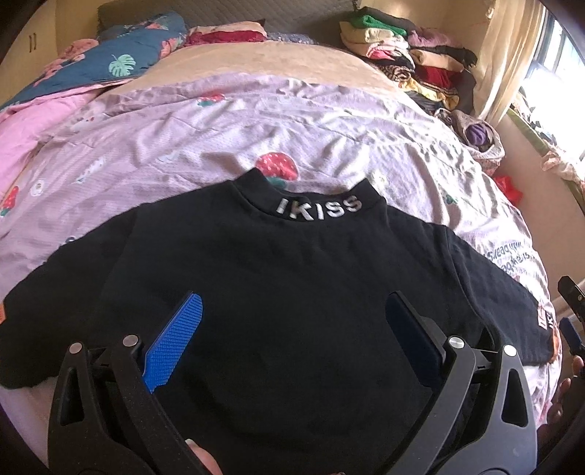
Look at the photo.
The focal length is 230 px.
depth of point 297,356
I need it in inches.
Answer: 5.8 inches
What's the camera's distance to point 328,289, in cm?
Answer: 18.4 centimeters
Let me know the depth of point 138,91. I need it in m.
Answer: 0.354 meters
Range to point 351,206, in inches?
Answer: 9.5 inches
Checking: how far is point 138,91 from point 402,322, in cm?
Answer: 61.2 centimeters
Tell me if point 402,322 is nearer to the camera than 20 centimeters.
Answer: yes
